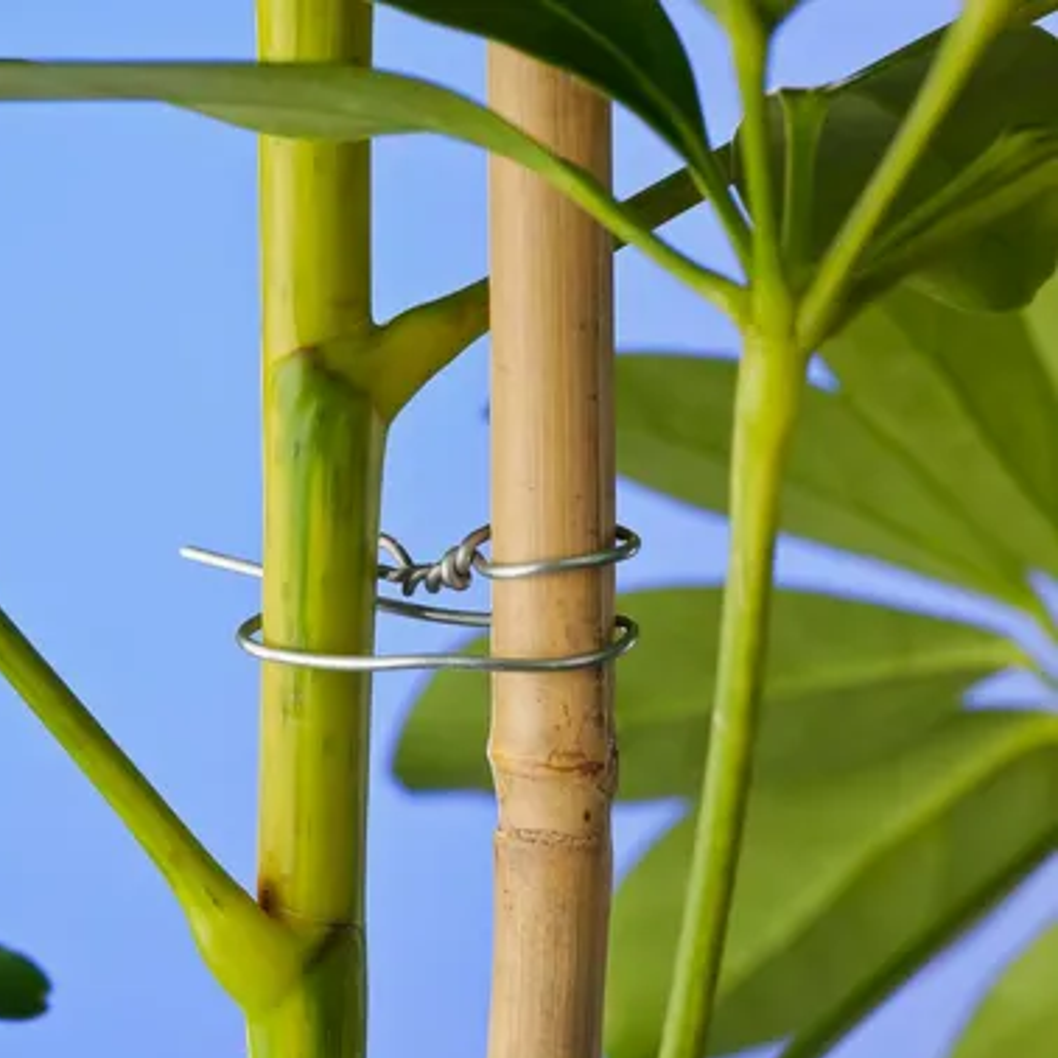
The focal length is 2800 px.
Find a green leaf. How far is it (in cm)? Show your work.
Pixel: (804, 706)
Edges: (401, 740), (1017, 650)
Size in the image = sqrt((1017 - 401)^2 + (740 - 650)^2) = 623 px
Actual size: about 7.5 cm
Distance from the camera = focal length * actual size / size in the image = 2800 * 7.5 / 623 = 33.7 cm
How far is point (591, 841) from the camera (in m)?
0.235
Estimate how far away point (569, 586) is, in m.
0.229
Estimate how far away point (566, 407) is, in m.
0.225
